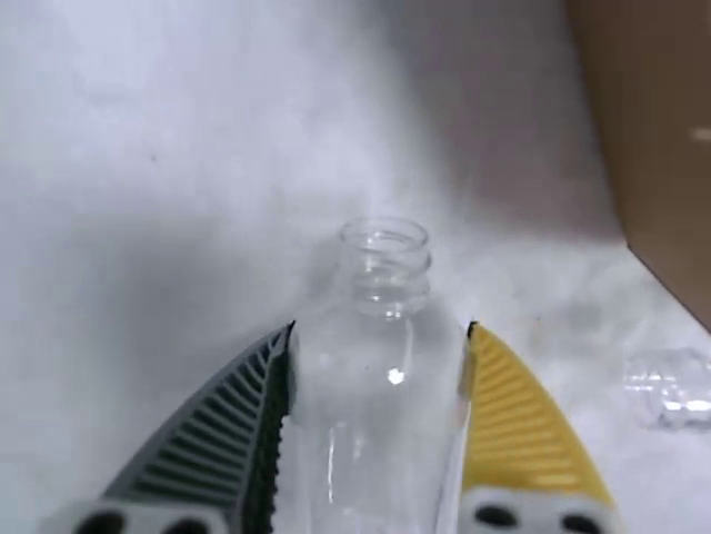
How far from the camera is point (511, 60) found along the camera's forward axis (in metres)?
0.100

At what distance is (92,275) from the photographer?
11.8 centimetres

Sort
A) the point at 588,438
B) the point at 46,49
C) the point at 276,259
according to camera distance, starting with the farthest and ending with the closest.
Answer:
the point at 588,438 > the point at 276,259 > the point at 46,49

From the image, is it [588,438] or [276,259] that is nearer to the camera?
[276,259]

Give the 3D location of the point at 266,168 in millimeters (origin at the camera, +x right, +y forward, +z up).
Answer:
(-20, 108, 21)

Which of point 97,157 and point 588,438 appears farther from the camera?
point 588,438

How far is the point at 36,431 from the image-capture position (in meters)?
0.140

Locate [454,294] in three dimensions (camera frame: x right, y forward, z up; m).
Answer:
(0.025, 0.128, -0.007)

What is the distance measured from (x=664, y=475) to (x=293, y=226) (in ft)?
0.488

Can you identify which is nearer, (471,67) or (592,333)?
(471,67)

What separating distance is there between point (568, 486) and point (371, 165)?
0.242 ft

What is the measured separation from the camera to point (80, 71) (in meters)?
0.097

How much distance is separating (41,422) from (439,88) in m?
0.135

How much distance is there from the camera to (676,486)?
0.556 feet

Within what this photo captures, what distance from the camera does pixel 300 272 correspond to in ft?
0.396

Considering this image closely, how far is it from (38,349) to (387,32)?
11.2 centimetres

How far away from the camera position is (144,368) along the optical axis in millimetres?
132

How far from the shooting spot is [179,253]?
116 millimetres

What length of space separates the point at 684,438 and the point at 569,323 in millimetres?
65

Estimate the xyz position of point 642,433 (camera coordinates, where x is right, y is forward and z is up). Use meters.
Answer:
(0.088, 0.154, -0.051)

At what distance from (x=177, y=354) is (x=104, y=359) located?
1.8 centimetres

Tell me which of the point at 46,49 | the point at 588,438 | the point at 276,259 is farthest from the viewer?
the point at 588,438

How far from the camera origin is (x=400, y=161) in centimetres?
10.9
